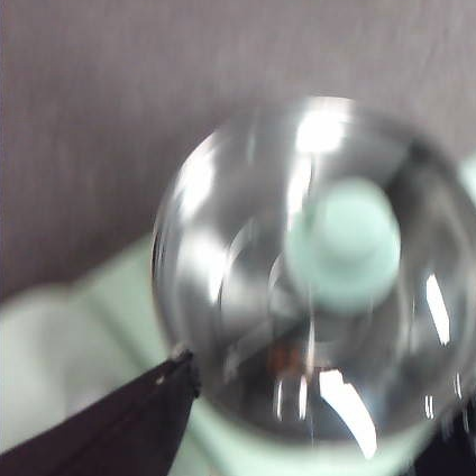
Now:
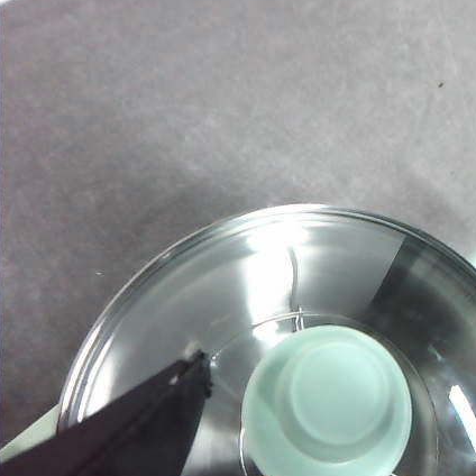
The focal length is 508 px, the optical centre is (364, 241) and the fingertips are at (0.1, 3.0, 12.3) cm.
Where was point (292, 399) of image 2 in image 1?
[325, 227]
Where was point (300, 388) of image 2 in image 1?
[330, 221]
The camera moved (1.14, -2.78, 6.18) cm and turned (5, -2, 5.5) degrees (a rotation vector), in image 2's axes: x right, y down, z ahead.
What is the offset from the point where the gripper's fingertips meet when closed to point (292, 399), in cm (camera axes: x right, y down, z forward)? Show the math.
Same point in image 1: (325, 227)
Lens distortion: small
Without the rotation = (325, 227) rotated by (-5, 2, -5.5) degrees = (344, 274)
Parallax in y = 274 − 399 = -125 px
Pixels from centre = 274 − 241 = 33 px
Depth = (focal length × move down − pixels from centre × move ahead) / parallax = (508 × (-2.78) − 33 × 6.18) / (-125) = (-1412.24 − 203.94) / (-125) = -1616.18 / (-125) = 12.9 cm
Right of the camera = (x − centre x) × depth / focal length = (292 − 364) × 12.9 / 508 = -1.8 cm
Down from the camera = (y − centre y) × depth / focal length = (399 − 241) × 12.9 / 508 = 4.0 cm
Offset = (right, down, depth) − fingertips = (-1.8, 4.0, 12.9) − (0.1, 3.0, 12.3) = (-1.9, 1.0, 0.6) cm
Between the fingers? maybe
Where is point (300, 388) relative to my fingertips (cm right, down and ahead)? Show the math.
Same point in image 1: (330, 221)
Lens distortion: small
Without the rotation = (330, 221) rotated by (-5, 2, -5.5) degrees = (348, 268)
Parallax in y = 268 − 388 = -120 px
Pixels from centre = 268 − 241 = 27 px
Depth = (focal length × move down − pixels from centre × move ahead) / parallax = (508 × (-2.78) − 27 × 6.18) / (-120) = (-1412.24 − 166.86) / (-120) = -1579.1 / (-120) = 13.2 cm
Right of the camera = (x − centre x) × depth / focal length = (300 − 364) × 13.2 / 508 = -1.7 cm
Down from the camera = (y − centre y) × depth / focal length = (388 − 241) × 13.2 / 508 = 3.8 cm
Offset = (right, down, depth) − fingertips = (-1.7, 3.8, 13.2) − (0.1, 3.0, 12.3) = (-1.8, 0.8, 0.9) cm
Between the fingers? maybe
